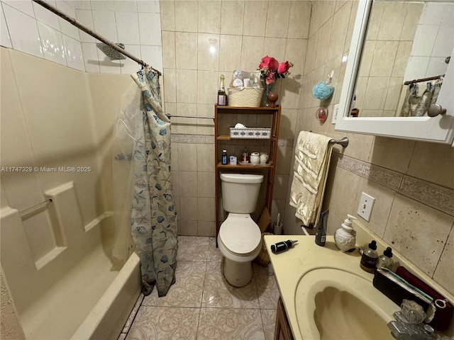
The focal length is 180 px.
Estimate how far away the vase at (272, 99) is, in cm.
146.3
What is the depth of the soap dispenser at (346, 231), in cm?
76.7
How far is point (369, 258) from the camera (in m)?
0.679
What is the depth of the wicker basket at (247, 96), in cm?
143.5
